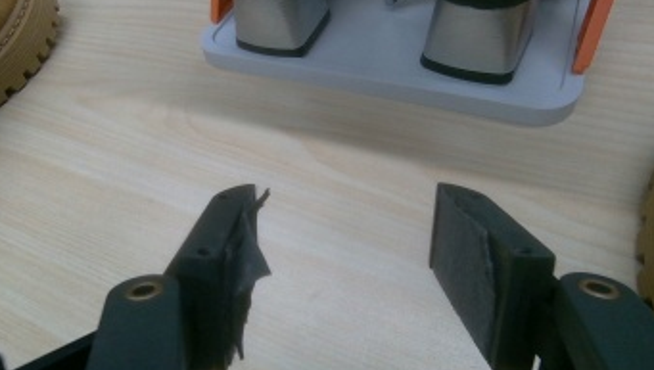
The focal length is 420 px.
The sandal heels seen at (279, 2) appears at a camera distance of 239 millimetres.
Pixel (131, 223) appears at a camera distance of 221 millimetres.
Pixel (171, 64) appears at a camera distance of 295 millimetres.
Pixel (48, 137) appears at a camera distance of 269 millimetres.
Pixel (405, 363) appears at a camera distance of 165 millimetres.
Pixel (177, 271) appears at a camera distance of 70 millimetres.
